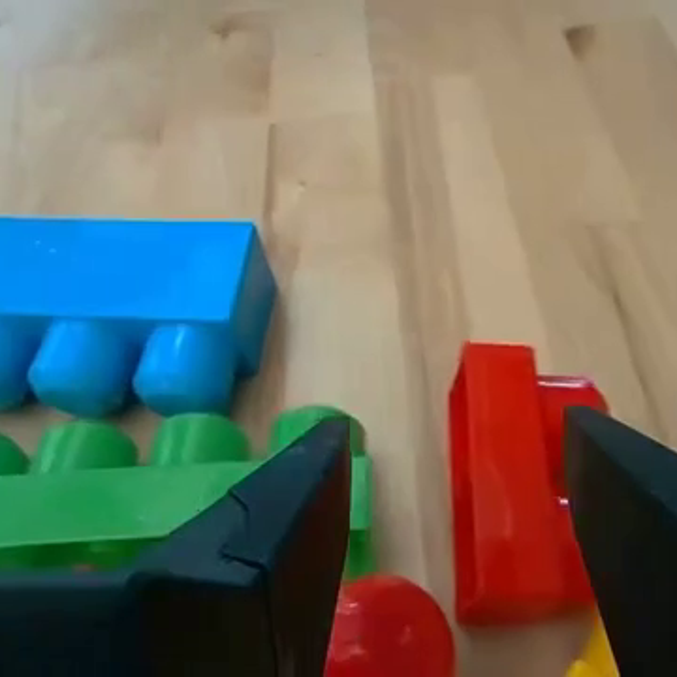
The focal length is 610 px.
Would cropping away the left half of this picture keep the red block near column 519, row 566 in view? yes
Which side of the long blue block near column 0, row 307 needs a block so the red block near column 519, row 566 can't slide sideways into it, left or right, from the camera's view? right
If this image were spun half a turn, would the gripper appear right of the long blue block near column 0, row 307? no
